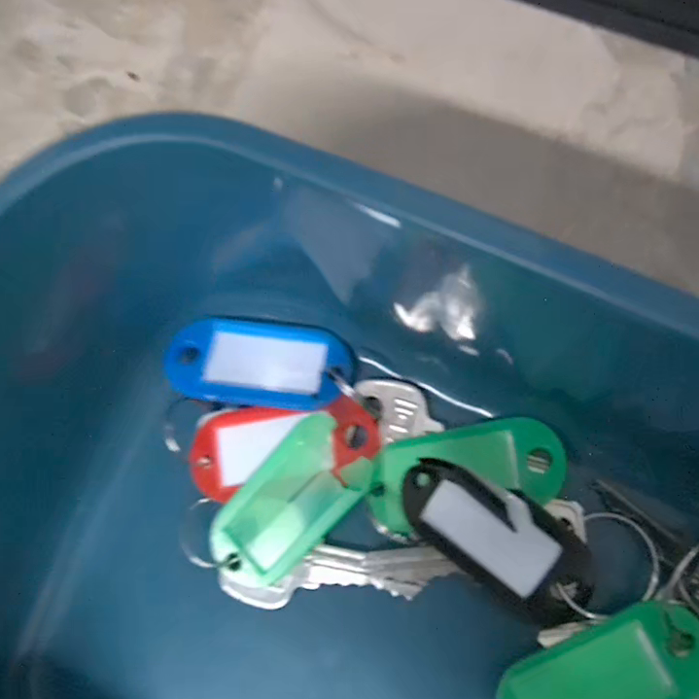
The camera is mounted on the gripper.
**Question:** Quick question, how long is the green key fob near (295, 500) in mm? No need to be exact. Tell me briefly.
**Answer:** Maybe 42 millimetres.

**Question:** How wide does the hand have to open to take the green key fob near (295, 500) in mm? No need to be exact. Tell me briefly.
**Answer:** That'd be about 23 millimetres.

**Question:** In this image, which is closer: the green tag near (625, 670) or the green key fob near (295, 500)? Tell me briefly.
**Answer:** The green tag, it seems.

